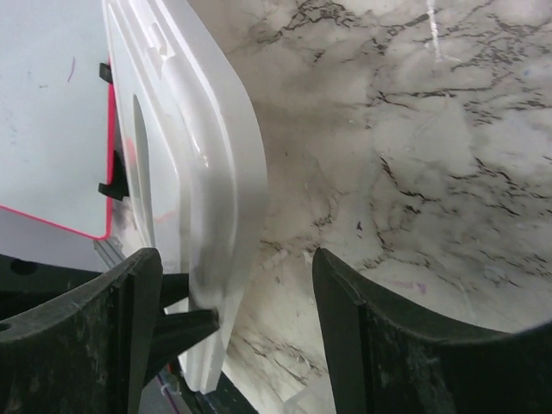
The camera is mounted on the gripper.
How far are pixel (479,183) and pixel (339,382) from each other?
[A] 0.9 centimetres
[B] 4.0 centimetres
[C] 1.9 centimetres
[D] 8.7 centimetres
D
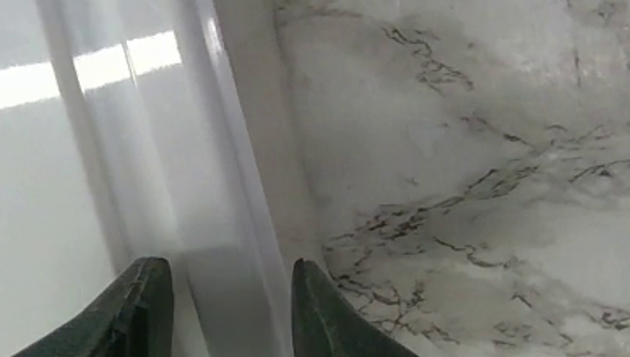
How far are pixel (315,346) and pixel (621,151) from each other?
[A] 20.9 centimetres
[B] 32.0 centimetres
A
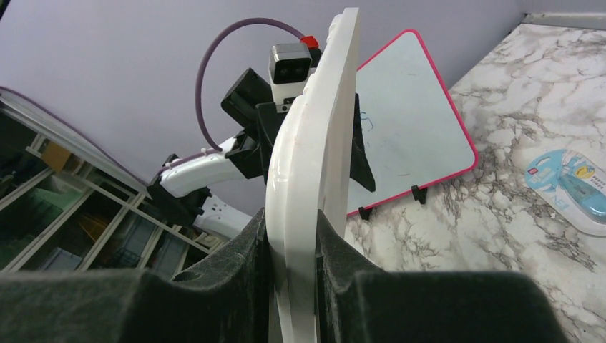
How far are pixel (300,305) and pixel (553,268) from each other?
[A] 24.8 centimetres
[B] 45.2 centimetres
B
